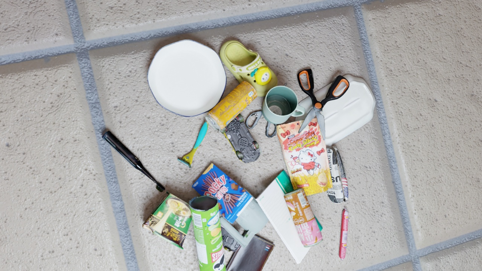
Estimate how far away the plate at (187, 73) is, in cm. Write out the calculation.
Endpoints: (147, 78), (226, 78)
True size ≈ 21.2 cm
Size in pixels = 226 - 147 = 79 px
Focal length ≈ 350 px
Depth = focal length · true size / size in pixels = 350 · 21.2 / 79 = 93.9 cm
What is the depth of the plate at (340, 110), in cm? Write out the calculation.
Endpoints: (296, 120), (363, 79)
True size ≈ 23.0 cm
Size in pixels = √((363 - 296)² + (120 - 79)²) = 79 px
Depth = focal length · true size / size in pixels = 350 · 23.0 / 79 = 101.9 cm
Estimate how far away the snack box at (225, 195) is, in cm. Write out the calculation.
Endpoints: (200, 175), (242, 211)
True size ≈ 14.3 cm
Size in pixels = √((242 - 200)² + (211 - 175)²) = 55 px
Depth = focal length · true size / size in pixels = 350 · 14.3 / 55 = 91.0 cm
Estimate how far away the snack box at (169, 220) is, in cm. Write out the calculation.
Endpoints: (142, 225), (182, 248)
True size ≈ 12.0 cm
Size in pixels = √((182 - 142)² + (248 - 225)²) = 46 px
Depth = focal length · true size / size in pixels = 350 · 12.0 / 46 = 91.3 cm
